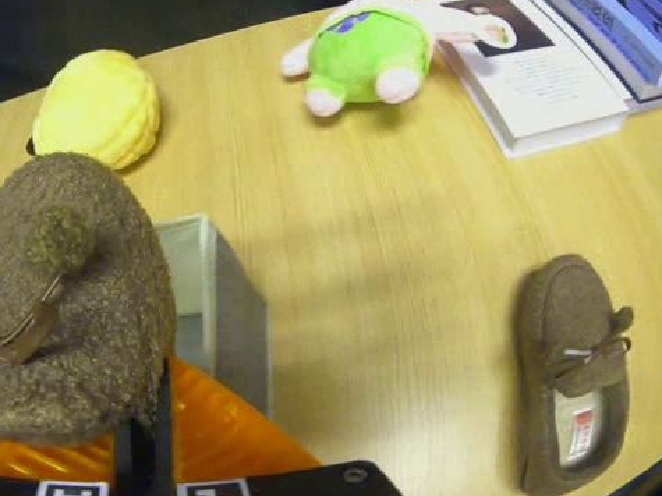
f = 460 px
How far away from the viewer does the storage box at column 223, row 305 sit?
~233 millimetres

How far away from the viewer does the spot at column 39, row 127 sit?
~410 millimetres

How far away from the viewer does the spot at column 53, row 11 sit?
~537 millimetres

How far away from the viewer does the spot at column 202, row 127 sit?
~510 millimetres

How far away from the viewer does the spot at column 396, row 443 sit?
~339 millimetres

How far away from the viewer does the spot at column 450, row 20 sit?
~404 millimetres

